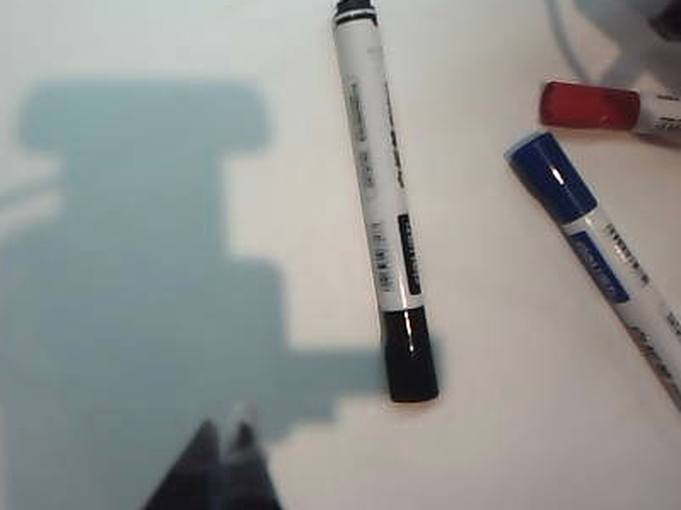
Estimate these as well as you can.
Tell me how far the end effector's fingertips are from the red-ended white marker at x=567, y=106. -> Approx. 21.8 cm.
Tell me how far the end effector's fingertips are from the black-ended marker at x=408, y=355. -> Approx. 18.2 cm.
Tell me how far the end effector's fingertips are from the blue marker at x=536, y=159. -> Approx. 21.0 cm.
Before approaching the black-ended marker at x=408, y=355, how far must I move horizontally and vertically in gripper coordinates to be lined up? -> 4.6 cm to the right and 11.4 cm down.
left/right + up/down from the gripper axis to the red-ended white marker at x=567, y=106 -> 10.4 cm to the right and 4.4 cm down.
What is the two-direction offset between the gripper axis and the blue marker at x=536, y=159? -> 9.3 cm to the right and 6.1 cm down.
